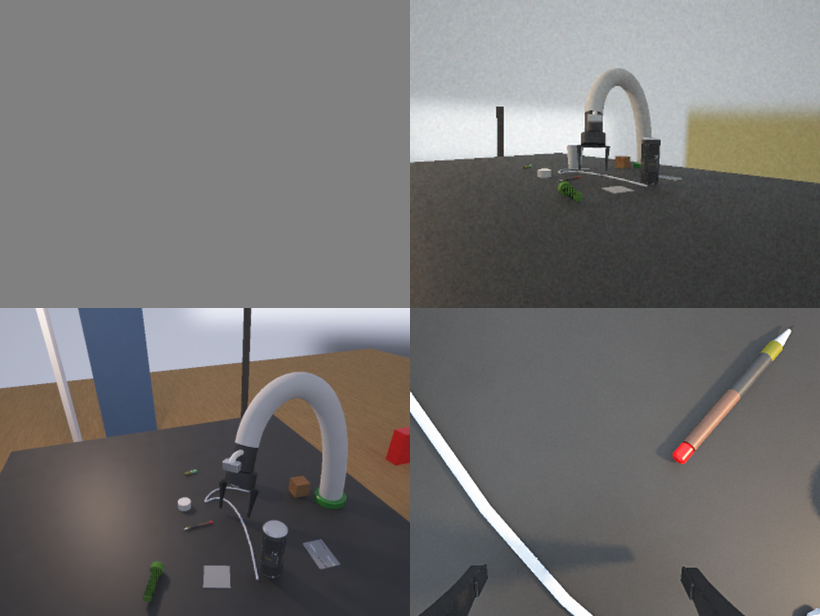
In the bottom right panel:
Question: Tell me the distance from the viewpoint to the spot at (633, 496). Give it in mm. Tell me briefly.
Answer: Approximately 173mm.

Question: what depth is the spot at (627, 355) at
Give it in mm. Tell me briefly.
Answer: Around 185mm.

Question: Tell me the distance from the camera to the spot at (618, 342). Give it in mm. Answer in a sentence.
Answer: It's roughly 185mm from the lens.

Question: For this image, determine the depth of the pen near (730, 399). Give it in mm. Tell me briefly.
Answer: Maybe 178mm.

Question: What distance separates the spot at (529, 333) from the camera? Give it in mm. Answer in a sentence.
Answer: The depth is 182mm.

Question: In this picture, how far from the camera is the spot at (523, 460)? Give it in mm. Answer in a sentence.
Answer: That's 172mm.

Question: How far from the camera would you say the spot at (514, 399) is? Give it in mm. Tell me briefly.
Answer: Close to 176mm.

